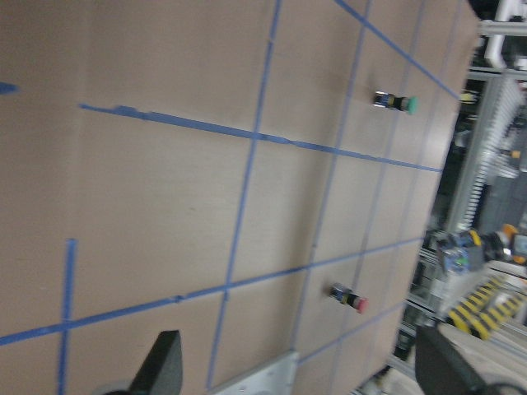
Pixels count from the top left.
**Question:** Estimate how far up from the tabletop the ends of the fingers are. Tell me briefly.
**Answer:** To bring its tips level with the tabletop, the hand must descend 30.5 cm.

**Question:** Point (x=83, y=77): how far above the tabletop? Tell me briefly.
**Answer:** Measured up from the tabletop, point (x=83, y=77) is at 0.0 cm.

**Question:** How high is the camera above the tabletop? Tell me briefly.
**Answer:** The lens's height over the tabletop is 37.7 cm.

